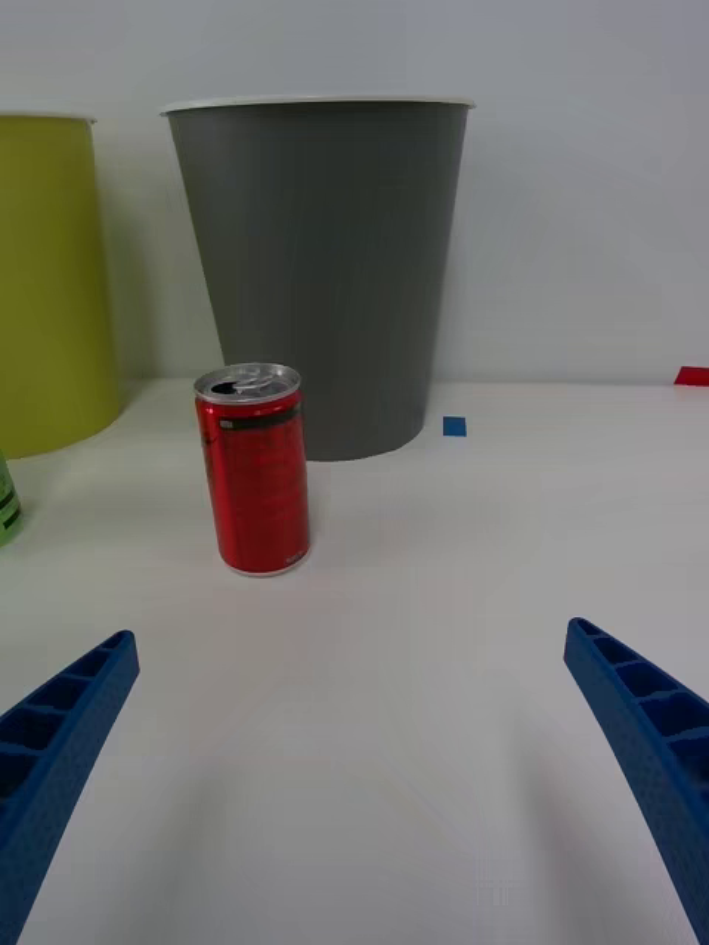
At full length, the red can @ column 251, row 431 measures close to 0.114 m.
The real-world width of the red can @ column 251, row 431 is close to 0.051 m.
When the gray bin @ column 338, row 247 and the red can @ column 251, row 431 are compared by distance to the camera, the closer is the red can.
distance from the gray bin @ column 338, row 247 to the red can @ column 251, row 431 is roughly 0.148 m
